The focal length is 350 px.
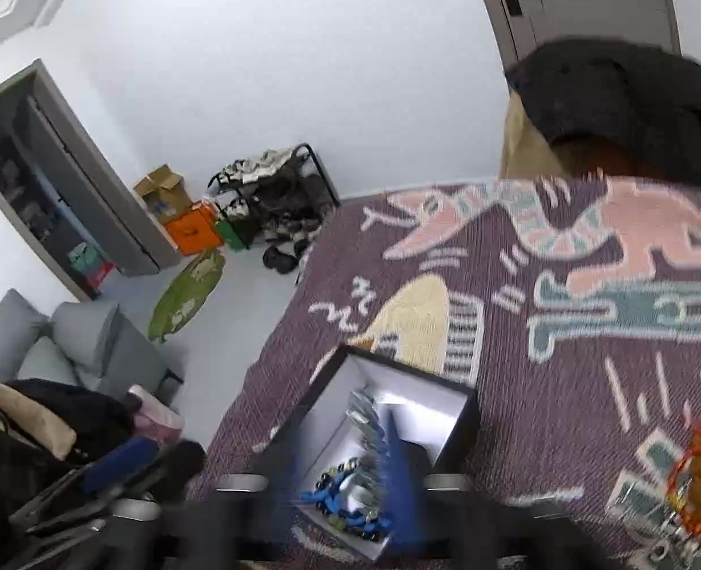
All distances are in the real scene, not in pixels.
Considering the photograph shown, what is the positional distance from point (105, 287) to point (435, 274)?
11.873 feet

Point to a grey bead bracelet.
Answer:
(365,420)

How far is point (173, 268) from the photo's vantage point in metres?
2.503

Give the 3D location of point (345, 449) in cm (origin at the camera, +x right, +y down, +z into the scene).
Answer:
(-0.3, 12.4, 24.6)

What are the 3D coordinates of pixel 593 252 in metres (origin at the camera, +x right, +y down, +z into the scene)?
(0.244, -0.040, 0.293)

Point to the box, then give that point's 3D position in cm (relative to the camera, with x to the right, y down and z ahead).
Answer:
[456, 425], at (5.8, 7.4, 17.2)

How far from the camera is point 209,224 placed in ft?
7.420

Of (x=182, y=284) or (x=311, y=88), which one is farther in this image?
(x=182, y=284)

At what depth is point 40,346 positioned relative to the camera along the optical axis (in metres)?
1.188

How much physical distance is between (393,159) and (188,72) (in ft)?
4.049

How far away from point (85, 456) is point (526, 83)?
130.9 centimetres

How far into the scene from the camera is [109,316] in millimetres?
1170

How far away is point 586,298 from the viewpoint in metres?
0.261

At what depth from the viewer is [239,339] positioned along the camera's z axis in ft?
5.196

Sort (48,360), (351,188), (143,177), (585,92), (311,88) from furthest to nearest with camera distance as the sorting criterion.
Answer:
(143,177) > (351,188) > (311,88) > (48,360) > (585,92)

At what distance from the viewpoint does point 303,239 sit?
1.841 m

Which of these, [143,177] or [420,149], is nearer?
[420,149]

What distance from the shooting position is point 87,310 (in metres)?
1.260

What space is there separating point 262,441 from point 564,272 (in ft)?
1.037
